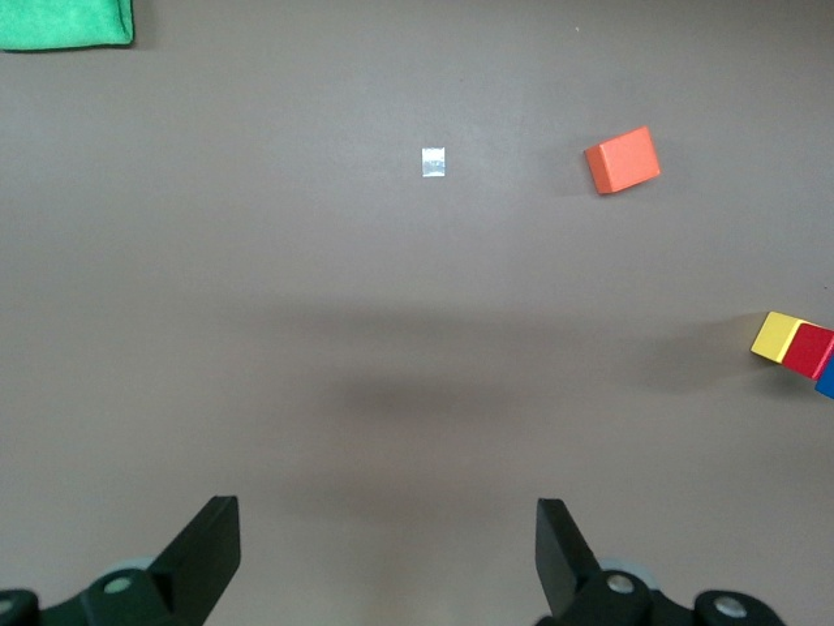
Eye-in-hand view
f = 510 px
sideways and up-down fingertip shift to the orange cube at pixel (x=623, y=162): right: 21 centimetres and up: 19 centimetres
forward distance from the gripper tips along the gripper's axis to the orange cube at pixel (x=623, y=162): 35 centimetres
